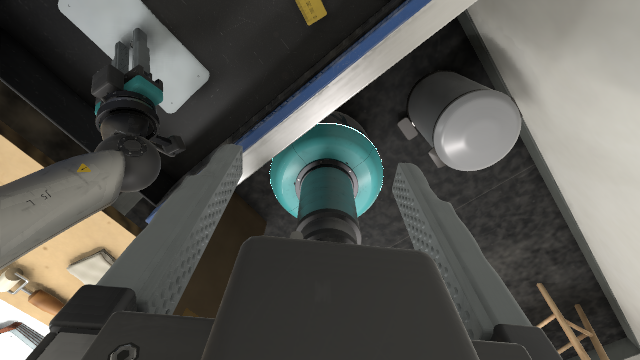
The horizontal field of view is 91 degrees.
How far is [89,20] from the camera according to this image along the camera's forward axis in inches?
19.13

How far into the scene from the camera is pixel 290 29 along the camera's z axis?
0.49m

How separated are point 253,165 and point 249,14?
0.23 metres

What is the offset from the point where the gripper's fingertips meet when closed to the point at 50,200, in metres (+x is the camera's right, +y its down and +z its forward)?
(-0.242, 0.025, 0.116)

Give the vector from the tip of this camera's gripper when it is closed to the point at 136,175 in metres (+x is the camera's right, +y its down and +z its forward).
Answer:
(-0.205, 0.001, 0.186)

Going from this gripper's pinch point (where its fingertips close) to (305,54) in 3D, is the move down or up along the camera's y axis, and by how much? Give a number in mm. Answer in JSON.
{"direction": "up", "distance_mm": 195}

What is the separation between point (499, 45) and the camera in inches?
37.94

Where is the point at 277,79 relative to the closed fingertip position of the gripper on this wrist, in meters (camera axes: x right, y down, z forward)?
(-0.071, -0.161, 0.359)

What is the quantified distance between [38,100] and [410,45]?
1.783 feet

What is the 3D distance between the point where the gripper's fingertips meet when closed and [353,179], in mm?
790

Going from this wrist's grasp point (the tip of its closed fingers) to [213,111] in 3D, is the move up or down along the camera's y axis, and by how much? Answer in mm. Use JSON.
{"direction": "up", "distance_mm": 113}

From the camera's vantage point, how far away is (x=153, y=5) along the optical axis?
0.48m

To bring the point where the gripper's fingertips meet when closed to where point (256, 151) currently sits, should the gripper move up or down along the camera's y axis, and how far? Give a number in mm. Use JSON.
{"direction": "up", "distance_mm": 36}

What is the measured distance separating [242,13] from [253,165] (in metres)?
0.23

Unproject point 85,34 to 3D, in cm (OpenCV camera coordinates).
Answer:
(-36.9, -22.9, 49.8)

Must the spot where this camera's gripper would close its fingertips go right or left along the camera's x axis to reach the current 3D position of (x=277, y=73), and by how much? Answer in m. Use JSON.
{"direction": "left", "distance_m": 0.070}

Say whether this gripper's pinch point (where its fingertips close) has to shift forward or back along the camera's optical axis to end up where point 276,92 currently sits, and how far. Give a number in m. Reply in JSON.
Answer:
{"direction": "forward", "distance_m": 0.369}

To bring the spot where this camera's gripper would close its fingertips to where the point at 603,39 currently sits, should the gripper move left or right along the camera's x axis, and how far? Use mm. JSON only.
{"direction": "right", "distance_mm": 506}

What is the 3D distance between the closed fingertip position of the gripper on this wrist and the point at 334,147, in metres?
0.75

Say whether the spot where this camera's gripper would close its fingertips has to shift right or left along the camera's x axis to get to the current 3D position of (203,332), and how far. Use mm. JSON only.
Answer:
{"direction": "left", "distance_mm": 21}
